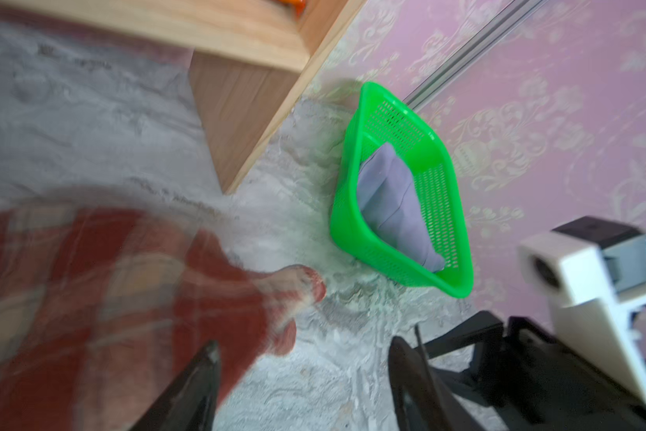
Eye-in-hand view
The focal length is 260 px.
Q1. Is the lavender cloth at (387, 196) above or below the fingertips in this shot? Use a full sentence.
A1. In the shot, the lavender cloth at (387, 196) is above the fingertips.

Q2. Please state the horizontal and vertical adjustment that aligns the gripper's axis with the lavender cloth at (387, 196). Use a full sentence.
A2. The alignment correction needed for the lavender cloth at (387, 196) in the end effector's frame is 5.1in to the right and 3.7in down.

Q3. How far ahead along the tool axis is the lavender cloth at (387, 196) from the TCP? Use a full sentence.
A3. Moving straight along its axis, the tool tip reaches the level of the lavender cloth at (387, 196) after 12.4in.

